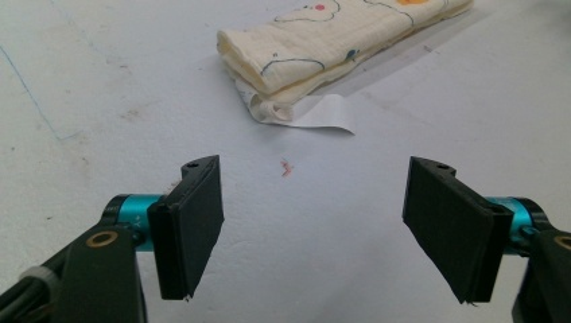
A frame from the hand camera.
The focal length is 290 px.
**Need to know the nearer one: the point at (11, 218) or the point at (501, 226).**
the point at (501, 226)

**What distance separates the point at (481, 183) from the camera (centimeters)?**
17.6 cm

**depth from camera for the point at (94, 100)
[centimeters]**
19.5 cm

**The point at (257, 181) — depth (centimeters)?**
16.5 cm

